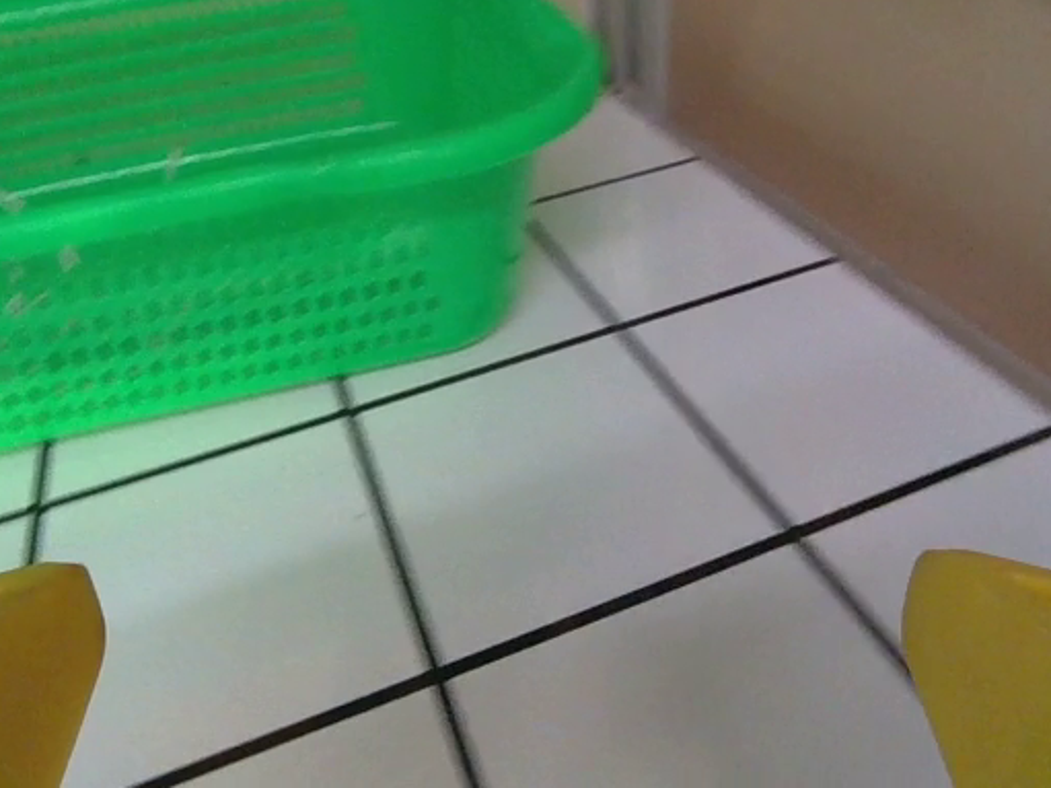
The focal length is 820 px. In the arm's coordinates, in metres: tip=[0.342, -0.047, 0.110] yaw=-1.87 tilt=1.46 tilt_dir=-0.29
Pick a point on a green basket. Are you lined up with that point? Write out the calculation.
Green basket: pixel (500, 68)
Where the gripper would land if it went straight down: below the image
Offset right in the image ≈ 0.005 m
Offset up in the image ≈ 0.261 m
Image right, in the arm's axes = (cos(yaw), sin(yaw)) = (cos(-1.87), sin(-1.87)) = (-0.295, -0.956)
Image up, in the arm's axes = (-sin(yaw), cos(yaw)) = (0.956, -0.295)
Move = offset right × image right + offset up × image up = 0.005 × (-0.295, -0.956) + 0.261 × (0.956, -0.295) = (0.248, -0.082) m
Target = tip + move = (0.342, -0.047) + (0.248, -0.082) = (0.590, -0.129) m
Distance to move = √(0.248² + (-0.082)²) = 0.261 m
Lined up (within 0.02 m)? 0.261 ≥ 0.02, so no
